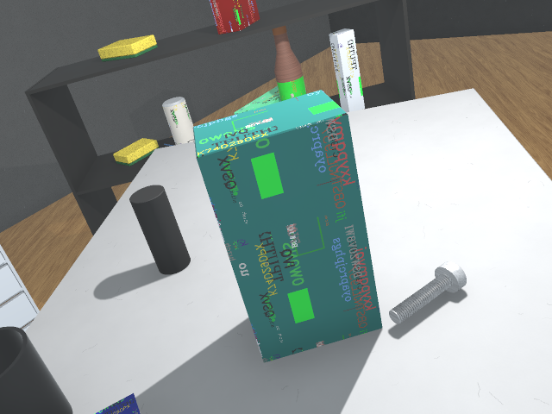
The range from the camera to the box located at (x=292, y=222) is 32.4 cm.
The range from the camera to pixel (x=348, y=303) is 36.3 cm.
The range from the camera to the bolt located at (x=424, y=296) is 37.9 cm.
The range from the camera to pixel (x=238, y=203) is 31.0 cm.
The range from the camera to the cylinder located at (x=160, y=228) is 48.0 cm.
